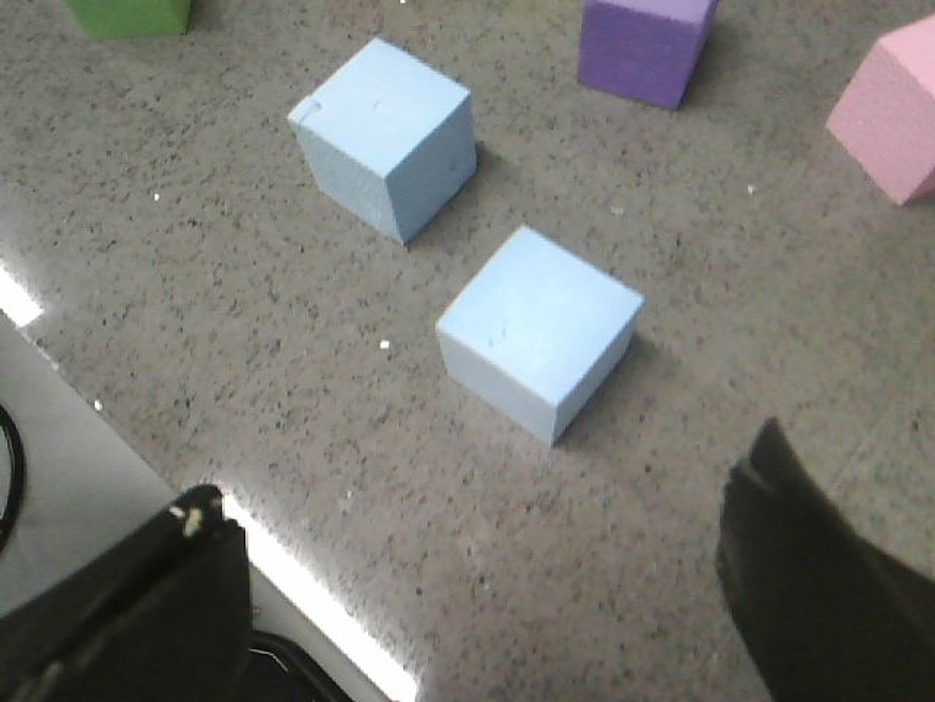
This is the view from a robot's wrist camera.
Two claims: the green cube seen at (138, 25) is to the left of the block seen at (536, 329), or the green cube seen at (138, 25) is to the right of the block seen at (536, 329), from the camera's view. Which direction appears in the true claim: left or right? Left.
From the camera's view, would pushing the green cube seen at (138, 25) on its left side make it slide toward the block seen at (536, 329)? Yes.
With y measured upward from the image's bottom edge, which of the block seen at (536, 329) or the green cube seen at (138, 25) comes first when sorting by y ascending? The block.
